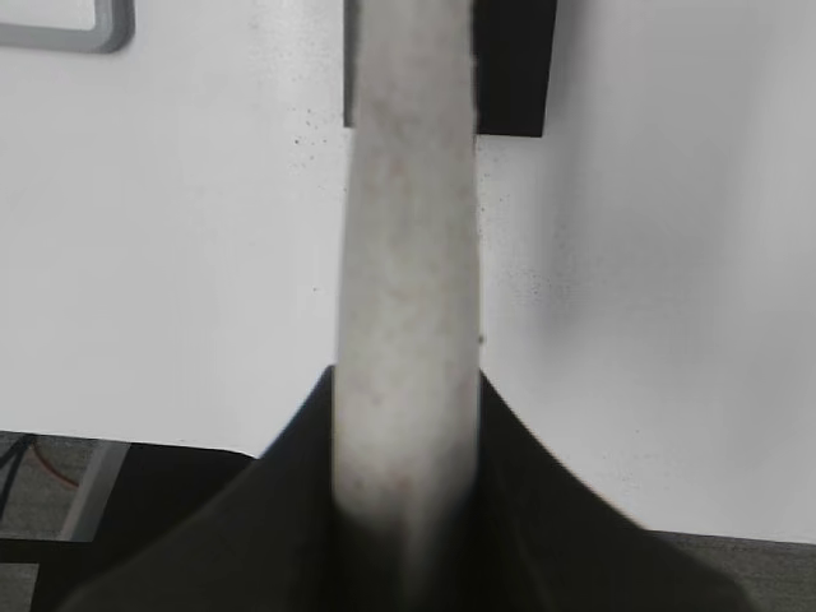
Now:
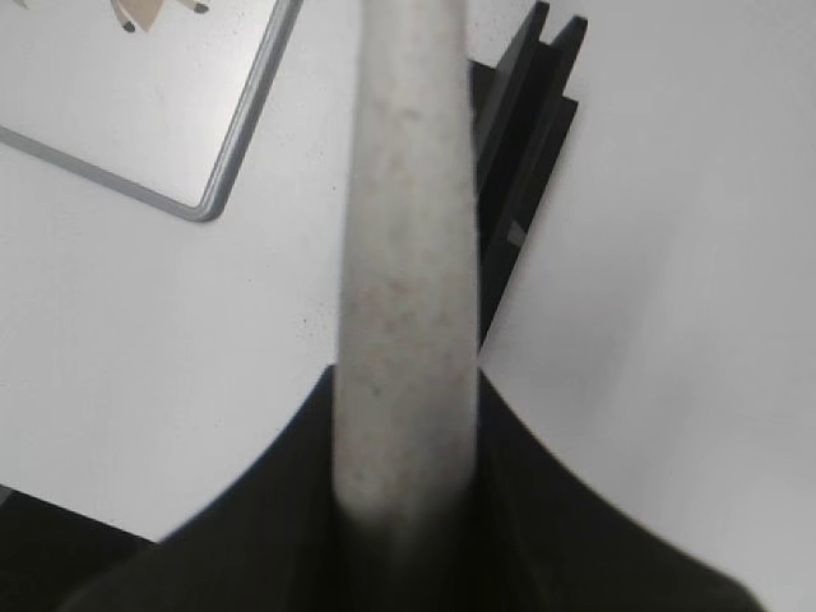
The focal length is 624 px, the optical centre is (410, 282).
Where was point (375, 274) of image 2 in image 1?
moved
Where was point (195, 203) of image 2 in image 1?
[88, 25]
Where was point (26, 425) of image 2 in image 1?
[35, 367]
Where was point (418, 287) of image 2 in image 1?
moved
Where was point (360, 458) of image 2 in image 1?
moved
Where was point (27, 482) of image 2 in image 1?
[66, 427]
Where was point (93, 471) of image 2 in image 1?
[128, 396]
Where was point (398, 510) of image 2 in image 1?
moved
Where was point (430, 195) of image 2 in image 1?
moved
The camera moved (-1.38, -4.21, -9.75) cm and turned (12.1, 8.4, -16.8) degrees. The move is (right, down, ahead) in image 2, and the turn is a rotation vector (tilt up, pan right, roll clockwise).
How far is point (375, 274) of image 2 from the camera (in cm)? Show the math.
Match in image 1: it moved, so can't triangulate
Depth by eye ≈ 8.4 cm
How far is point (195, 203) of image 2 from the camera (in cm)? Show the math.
Match in image 1: (88, 25)
Lens distortion: small
With the camera's turn undone = (88, 25) rotated by (-12.1, -8.4, 16.8) degrees = (67, 60)
Parallax in y = 60 - 203 = -143 px
Pixels from centre = 60 - 282 = -222 px
Depth = (focal length * move down - pixels from centre * move ahead) / parallax = (624 * (-4.21) - (-222) * (-9.75)) / (-143) = (-2627.04 - 2164.5) / (-143) = -4791.54 / (-143) = 33.5 cm
